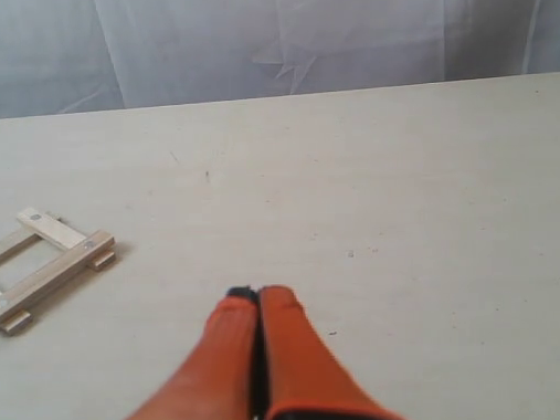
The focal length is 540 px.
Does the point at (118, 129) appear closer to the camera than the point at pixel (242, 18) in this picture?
Yes.
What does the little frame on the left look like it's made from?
It looks like it's made of wood.
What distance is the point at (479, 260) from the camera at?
Roughly 40.8 cm from the viewpoint.
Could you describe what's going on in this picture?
A red-orange gripper with dark inner edges reaches in from the bottom of the view over a mostly empty, pale tabletop. Off to the left, a few light-colored bars are joined into a small frame that runs out of view. Behind the table hangs a greyish, wrinkled sheet.
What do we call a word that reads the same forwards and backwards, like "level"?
A word like that is called a palindrome.
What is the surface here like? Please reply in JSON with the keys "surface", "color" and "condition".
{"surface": "flat tabletop", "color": "pale beige", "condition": "a few small dark marks"}
